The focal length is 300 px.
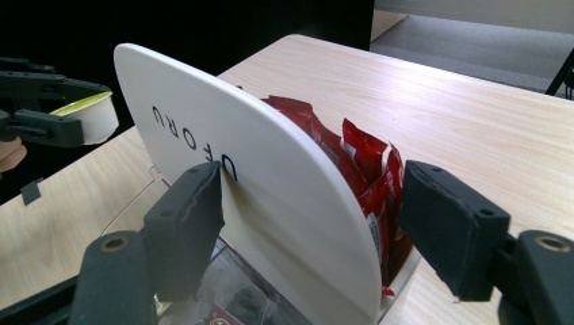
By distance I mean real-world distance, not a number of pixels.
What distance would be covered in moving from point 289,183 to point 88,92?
269mm

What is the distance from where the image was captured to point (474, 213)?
0.068 m

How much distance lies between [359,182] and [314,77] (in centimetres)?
38.9

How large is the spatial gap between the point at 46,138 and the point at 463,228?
26.4 cm

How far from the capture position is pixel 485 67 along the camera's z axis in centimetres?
145.5

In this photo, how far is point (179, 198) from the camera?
7.3cm

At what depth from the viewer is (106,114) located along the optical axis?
0.243m

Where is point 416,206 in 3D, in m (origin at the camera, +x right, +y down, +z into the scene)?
(0.039, 0.013, 0.087)

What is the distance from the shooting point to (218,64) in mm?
921

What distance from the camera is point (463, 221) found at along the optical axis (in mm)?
70

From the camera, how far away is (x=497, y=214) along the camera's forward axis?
0.216ft

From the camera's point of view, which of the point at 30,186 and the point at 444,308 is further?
the point at 30,186

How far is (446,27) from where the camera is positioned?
5.917ft

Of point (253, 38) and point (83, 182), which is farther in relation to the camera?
point (253, 38)

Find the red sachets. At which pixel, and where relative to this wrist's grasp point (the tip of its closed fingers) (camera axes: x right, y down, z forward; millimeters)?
[366,168], offset (26, -4, 18)

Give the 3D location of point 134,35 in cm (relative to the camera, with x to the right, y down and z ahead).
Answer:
(-38.1, -31.7, 73.4)

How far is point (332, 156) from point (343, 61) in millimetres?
400

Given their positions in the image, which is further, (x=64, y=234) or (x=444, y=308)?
(x=64, y=234)
